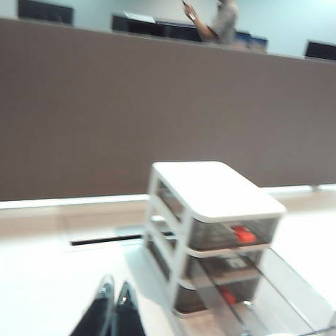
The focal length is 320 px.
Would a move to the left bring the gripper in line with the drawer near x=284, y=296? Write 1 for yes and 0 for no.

0

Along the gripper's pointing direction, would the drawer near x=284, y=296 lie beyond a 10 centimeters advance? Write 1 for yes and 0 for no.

1

